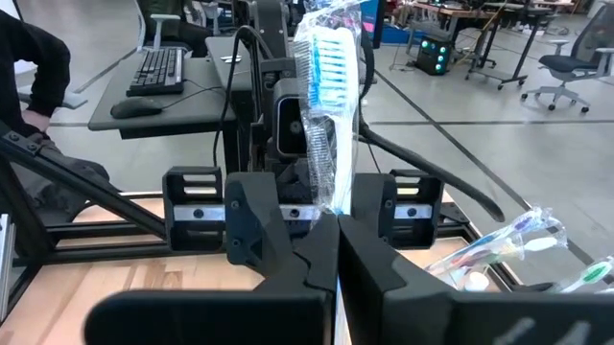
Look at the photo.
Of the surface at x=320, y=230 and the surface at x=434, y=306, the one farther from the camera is the surface at x=320, y=230.
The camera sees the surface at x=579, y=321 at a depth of 4 centimeters.
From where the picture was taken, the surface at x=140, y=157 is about 226 centimeters away.
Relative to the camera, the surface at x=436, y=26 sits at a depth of 471 centimeters.
